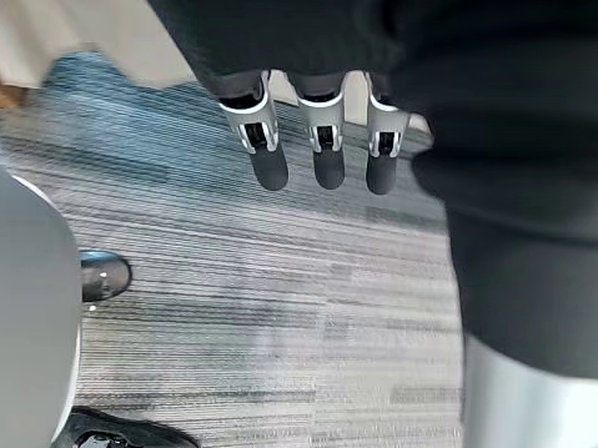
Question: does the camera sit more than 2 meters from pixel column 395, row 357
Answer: No.

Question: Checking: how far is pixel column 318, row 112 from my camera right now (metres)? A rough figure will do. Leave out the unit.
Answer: 0.15

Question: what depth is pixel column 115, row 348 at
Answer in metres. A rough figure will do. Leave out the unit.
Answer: 0.55

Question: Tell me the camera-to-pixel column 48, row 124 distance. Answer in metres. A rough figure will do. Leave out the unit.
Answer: 0.57

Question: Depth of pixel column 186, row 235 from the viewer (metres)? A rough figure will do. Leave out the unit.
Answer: 0.58

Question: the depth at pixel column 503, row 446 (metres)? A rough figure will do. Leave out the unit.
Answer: 0.06

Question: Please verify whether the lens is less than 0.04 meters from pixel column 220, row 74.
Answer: No.

